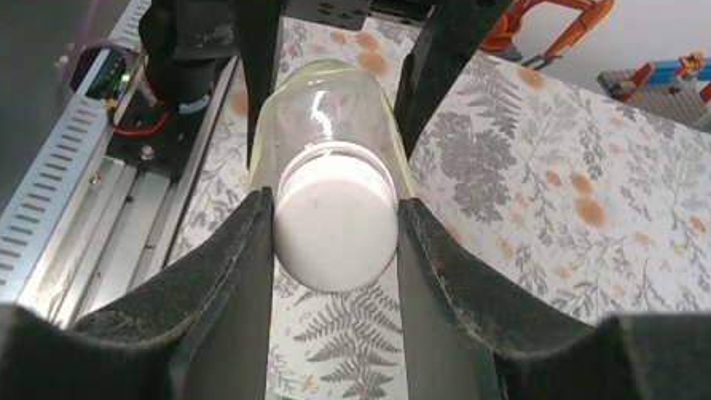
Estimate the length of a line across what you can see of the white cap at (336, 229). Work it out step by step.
Actual size ≈ 3.1 cm
Edge pixels: (336, 153), (336, 290)
Size in the image = 290 - 153 = 137 px
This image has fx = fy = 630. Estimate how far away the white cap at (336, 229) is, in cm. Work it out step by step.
Depth = focal length · actual size / size in the image = 630 · 3.1 / 137 = 14.3 cm
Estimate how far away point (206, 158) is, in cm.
59.2
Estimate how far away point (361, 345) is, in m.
0.519
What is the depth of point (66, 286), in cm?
47.0
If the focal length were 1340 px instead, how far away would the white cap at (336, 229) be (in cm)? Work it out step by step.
Depth = focal length · actual size / size in the image = 1340 · 3.1 / 137 = 30.3 cm
